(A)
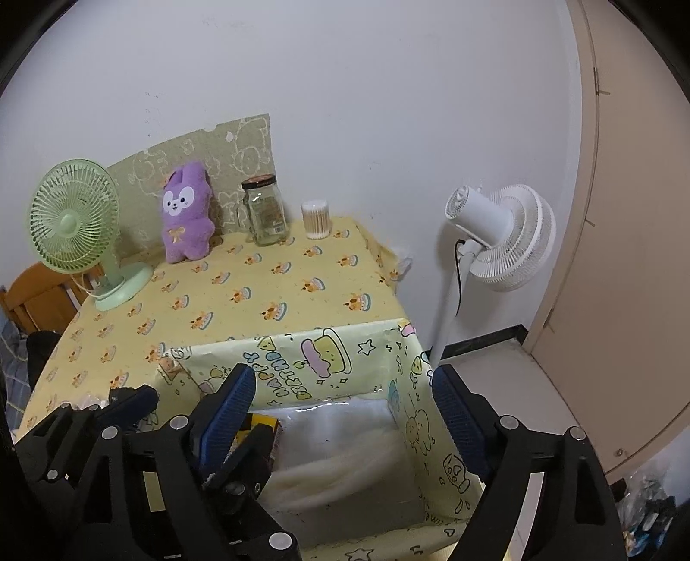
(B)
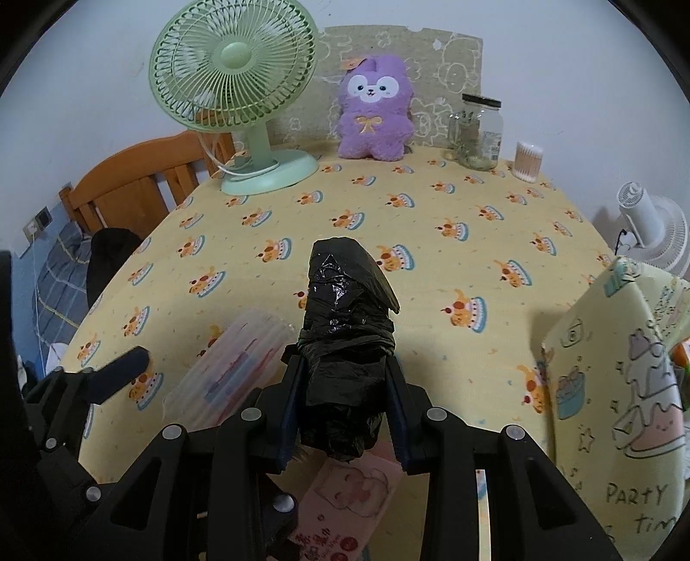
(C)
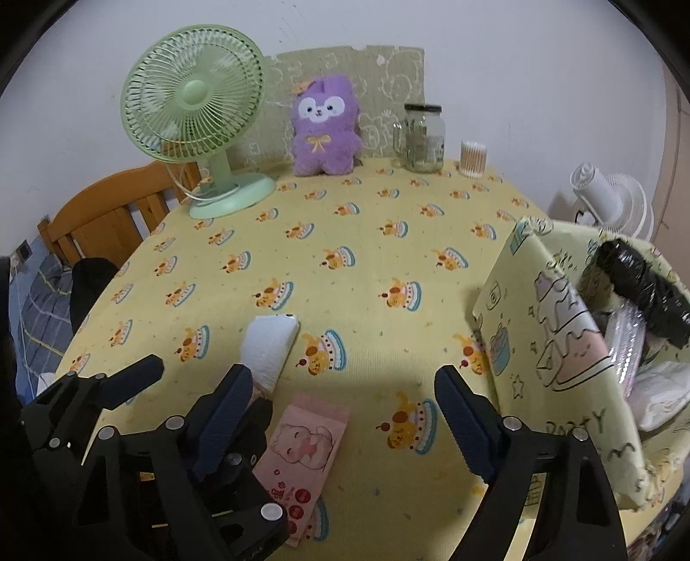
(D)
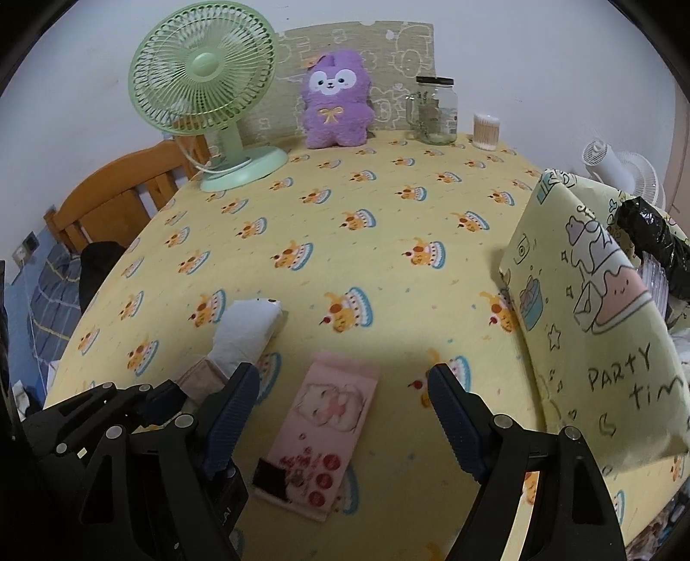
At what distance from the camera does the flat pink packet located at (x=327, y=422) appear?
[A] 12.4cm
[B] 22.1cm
A

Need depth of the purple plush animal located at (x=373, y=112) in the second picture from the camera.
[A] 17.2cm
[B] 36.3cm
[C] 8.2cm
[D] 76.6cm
B

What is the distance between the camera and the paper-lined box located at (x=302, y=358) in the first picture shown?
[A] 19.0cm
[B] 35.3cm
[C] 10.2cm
A

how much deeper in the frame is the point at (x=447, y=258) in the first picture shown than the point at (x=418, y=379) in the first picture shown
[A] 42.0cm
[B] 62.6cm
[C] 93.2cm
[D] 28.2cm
B

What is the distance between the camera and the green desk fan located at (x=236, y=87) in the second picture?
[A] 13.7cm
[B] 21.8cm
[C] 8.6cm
B

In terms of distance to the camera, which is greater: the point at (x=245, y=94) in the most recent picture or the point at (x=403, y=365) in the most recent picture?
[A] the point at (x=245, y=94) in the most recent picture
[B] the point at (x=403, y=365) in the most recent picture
A

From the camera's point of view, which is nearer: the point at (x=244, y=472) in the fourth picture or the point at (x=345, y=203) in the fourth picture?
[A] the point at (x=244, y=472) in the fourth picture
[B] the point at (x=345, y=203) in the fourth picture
A

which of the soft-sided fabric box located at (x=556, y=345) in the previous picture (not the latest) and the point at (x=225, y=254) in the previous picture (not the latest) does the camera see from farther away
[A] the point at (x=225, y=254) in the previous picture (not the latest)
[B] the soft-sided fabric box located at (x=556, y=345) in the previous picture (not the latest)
A

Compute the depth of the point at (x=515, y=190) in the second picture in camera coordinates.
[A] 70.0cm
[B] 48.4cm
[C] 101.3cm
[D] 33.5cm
D

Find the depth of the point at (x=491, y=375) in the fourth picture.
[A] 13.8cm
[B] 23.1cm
A

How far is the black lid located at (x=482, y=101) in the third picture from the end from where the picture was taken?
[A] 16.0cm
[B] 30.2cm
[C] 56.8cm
B

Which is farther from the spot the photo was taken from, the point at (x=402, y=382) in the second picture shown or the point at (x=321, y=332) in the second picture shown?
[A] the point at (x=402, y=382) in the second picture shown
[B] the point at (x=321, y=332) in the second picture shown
B

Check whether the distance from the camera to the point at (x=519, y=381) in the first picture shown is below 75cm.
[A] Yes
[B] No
B

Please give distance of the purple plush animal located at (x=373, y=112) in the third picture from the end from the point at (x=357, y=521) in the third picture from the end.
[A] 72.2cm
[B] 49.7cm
B

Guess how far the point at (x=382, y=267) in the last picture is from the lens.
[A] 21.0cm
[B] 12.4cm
A

